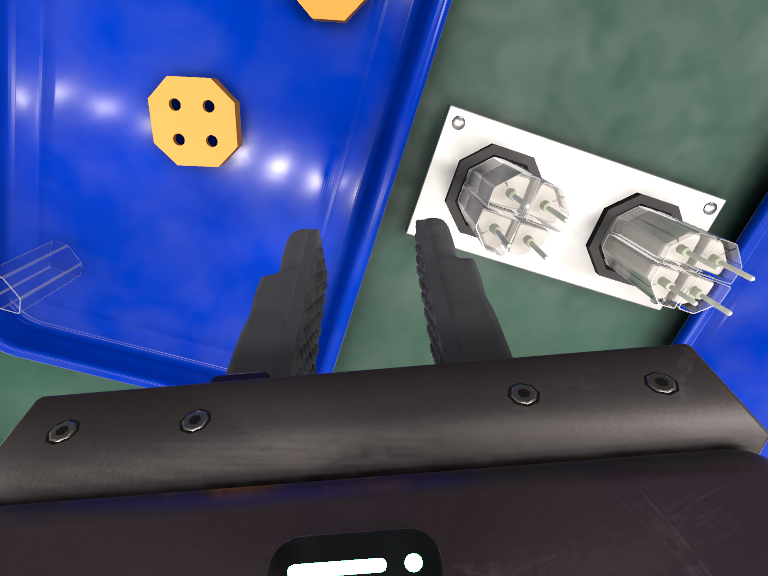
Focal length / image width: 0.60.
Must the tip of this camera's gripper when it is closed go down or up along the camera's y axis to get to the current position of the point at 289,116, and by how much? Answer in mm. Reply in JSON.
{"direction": "up", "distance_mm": 74}

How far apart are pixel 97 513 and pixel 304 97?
0.217 m

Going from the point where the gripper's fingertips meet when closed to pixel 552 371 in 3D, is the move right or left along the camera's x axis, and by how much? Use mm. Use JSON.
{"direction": "right", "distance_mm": 32}

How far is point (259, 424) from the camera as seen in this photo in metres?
0.070

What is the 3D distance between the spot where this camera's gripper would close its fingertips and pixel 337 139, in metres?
0.105

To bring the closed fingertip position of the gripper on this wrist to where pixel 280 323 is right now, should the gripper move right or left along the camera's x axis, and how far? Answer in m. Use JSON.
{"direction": "left", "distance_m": 0.020}

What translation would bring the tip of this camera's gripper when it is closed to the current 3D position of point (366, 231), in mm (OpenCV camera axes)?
(-4, -16, 81)

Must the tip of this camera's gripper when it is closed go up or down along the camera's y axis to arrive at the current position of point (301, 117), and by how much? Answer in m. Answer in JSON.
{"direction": "up", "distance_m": 0.074}

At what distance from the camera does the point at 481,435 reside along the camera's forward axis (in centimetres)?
6.5

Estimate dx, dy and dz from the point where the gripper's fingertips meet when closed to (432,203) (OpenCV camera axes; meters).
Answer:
(0.031, -0.032, 0.088)

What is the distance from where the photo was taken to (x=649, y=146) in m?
0.250

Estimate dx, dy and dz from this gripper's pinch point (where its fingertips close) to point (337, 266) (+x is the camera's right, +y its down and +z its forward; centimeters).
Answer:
(-2.2, 0.1, 10.8)

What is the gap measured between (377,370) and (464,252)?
203mm

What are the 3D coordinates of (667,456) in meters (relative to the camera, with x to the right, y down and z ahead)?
(0.037, 0.022, 0.061)

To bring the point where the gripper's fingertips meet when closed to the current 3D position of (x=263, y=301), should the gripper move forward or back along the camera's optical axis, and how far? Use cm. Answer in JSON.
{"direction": "back", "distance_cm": 4.2}

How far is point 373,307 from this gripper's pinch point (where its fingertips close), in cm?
12.5

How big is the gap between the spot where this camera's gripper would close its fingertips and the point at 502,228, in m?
0.073

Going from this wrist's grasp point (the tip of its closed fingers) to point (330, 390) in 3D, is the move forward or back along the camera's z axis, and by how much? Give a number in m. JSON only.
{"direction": "back", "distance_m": 0.088}

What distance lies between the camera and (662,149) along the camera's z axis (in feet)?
0.822

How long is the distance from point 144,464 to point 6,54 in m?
0.259
